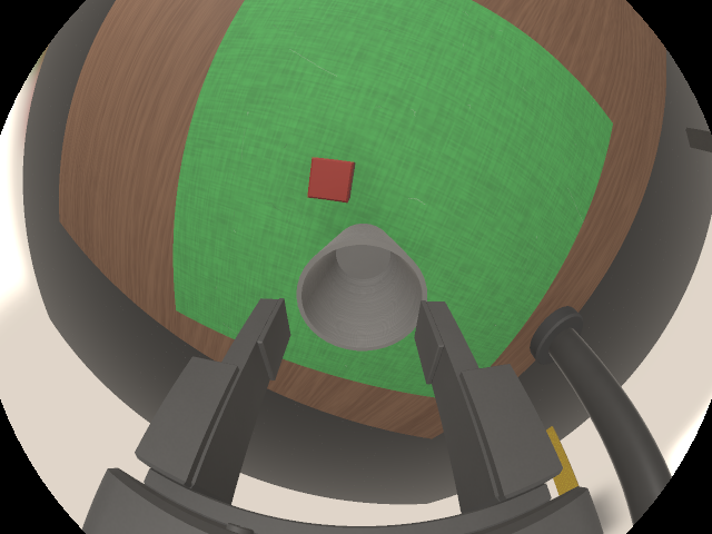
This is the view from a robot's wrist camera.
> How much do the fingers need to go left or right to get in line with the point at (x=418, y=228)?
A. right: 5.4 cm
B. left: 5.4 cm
A. right: 5.4 cm
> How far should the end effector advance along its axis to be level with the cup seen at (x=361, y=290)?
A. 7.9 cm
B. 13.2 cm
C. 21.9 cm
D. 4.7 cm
A. 7.9 cm
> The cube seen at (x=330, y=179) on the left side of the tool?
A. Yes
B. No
A. Yes
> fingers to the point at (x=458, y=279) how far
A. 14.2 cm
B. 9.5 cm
A. 14.2 cm
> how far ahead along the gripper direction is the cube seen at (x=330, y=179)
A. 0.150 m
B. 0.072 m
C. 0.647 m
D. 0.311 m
B. 0.072 m
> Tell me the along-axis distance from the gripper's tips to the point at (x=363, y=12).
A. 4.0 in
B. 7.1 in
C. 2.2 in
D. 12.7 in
A. 4.0 in
